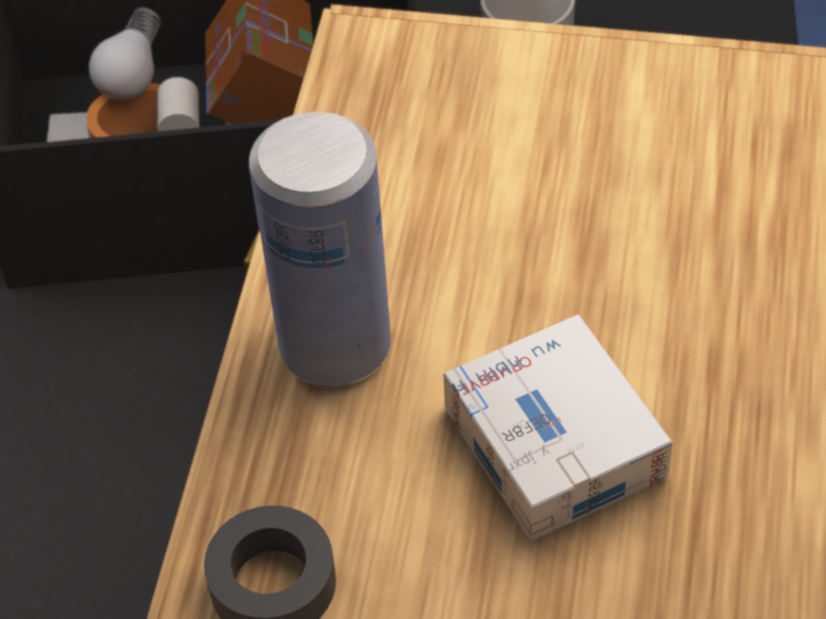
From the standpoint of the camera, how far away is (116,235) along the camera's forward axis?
1.570 metres

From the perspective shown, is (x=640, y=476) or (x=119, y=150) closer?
(x=640, y=476)

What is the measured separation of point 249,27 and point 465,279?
27.79 inches

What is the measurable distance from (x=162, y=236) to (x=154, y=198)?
0.161 feet

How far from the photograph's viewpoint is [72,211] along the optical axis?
1.542 m

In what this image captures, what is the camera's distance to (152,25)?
1620mm

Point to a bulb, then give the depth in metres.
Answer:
(126, 58), 1.579 metres

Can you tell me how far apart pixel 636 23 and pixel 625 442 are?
3.438 ft

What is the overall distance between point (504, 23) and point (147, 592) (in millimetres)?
610

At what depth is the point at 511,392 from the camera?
2.689ft

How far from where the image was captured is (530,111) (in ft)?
3.168

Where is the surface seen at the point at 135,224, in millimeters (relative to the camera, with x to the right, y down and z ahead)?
(-233, -71, 1562)

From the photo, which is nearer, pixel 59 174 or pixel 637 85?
pixel 637 85

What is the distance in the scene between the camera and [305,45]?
1579mm

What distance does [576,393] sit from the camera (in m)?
0.818

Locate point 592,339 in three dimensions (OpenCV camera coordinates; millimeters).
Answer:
(81, 13, 836)

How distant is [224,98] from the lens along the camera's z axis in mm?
1548

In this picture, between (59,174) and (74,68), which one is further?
(74,68)
